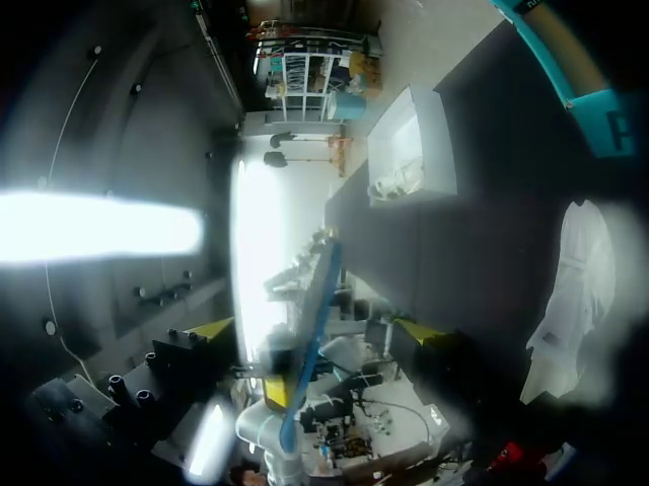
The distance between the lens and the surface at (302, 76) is 9.2 ft.
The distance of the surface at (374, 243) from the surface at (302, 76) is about 11.2 ft.
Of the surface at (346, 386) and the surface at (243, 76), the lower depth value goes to the surface at (346, 386).
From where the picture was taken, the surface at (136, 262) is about 7.1 ft away.
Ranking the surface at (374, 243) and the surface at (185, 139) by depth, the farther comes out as the surface at (185, 139).
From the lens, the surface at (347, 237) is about 5.4 ft away.
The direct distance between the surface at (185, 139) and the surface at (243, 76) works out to 8.0 ft.
